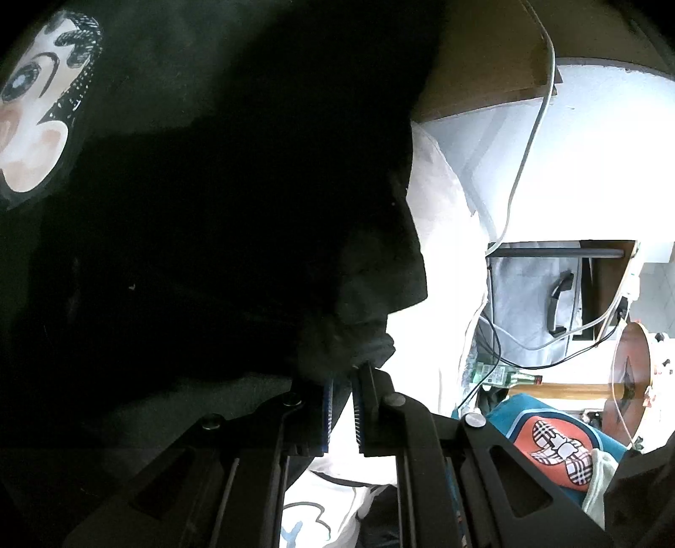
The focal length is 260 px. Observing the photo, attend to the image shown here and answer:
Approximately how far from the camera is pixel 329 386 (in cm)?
8.8

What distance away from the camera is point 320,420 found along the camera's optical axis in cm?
7.4

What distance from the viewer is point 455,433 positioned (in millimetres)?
64

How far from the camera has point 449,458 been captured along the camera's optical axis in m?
0.059

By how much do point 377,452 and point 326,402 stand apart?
25mm

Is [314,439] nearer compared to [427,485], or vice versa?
[427,485]

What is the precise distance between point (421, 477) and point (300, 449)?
3.6 centimetres

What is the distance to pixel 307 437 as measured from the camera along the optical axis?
6.7 cm

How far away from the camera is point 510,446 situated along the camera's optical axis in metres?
0.050

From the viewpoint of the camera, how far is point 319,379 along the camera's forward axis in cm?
9.1

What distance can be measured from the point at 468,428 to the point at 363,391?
0.039 m

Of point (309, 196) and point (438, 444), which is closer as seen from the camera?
point (438, 444)

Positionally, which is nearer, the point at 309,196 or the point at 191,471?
the point at 191,471

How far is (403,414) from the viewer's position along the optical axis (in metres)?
0.070

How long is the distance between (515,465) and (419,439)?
0.101 feet

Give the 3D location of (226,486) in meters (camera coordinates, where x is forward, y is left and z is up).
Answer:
(0.046, 0.028, -0.052)

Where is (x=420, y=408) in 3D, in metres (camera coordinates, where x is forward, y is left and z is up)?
(0.072, -0.026, -0.040)
